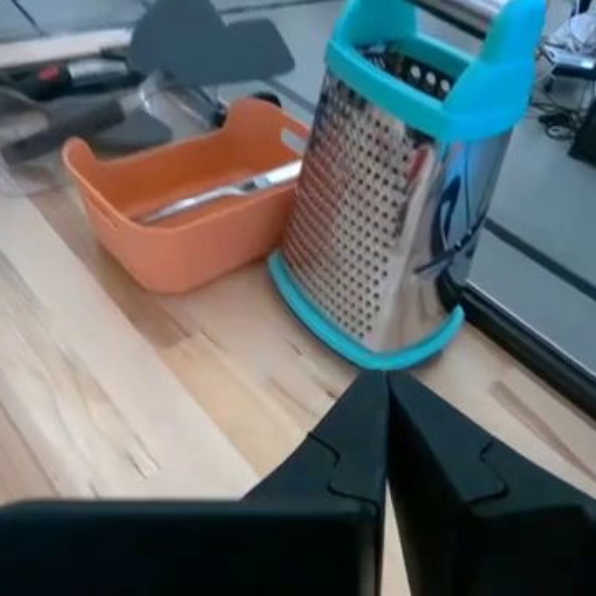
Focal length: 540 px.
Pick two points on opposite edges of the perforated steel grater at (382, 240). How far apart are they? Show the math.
Real span ≈ 22.1 cm
Endpoints: (350, 358), (437, 40)
Span in pixels = √((437 − 350)² + (358 − 40)²) = 330 px
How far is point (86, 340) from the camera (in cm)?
39.2
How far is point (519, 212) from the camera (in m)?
2.254
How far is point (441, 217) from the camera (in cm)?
33.0
